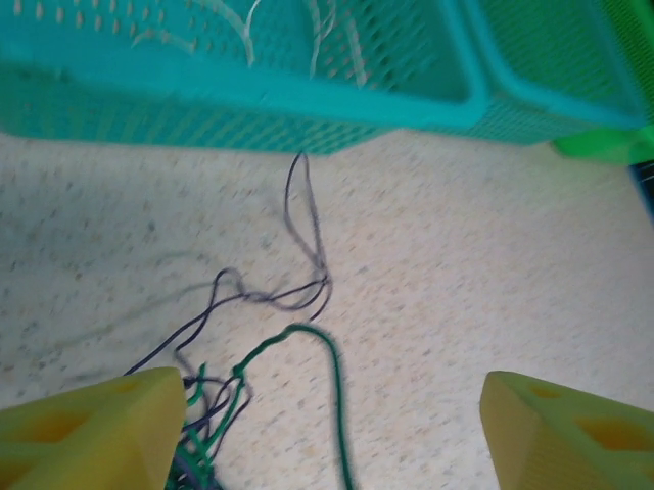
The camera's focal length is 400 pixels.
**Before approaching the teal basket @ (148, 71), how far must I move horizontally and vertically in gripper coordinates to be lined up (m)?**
left 0.055 metres and up 0.065 metres

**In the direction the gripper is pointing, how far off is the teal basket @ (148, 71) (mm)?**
58 millimetres

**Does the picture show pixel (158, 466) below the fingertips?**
yes

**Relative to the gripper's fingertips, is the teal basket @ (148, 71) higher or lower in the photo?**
higher

